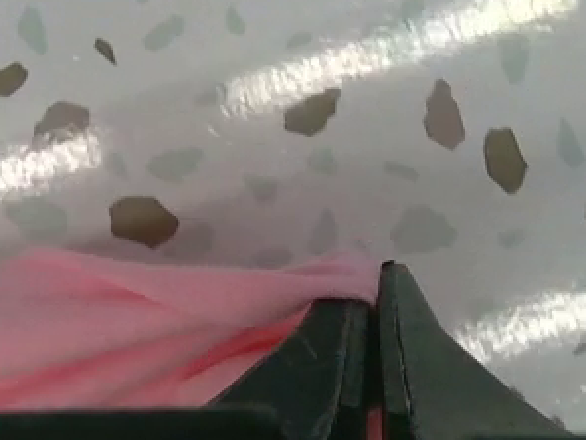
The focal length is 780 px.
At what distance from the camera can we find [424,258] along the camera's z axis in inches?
9.43

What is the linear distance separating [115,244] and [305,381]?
16.9cm

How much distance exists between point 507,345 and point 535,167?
0.06m

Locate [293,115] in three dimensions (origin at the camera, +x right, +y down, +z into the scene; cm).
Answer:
(0.1, -3.2, 23.7)

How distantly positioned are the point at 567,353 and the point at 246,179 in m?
0.11

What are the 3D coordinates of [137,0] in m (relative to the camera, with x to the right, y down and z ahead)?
(-0.046, -0.066, 0.237)

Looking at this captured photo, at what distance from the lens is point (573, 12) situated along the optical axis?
22.6cm

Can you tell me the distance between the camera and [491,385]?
8.3cm

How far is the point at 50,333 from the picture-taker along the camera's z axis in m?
0.23

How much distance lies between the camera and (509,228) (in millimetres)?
236

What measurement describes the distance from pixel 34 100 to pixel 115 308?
69 millimetres

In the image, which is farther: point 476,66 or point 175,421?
point 476,66

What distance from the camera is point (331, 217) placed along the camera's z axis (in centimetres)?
24.0

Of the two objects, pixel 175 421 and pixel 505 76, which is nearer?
pixel 175 421

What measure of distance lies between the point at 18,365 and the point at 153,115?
82mm

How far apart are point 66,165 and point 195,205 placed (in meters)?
0.04

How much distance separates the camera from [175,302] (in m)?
0.23

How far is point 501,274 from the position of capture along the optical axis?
0.782 feet

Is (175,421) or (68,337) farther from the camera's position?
(68,337)

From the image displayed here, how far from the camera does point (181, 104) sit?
24.0cm

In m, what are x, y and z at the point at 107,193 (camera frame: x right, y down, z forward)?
(-0.056, -0.008, 0.245)
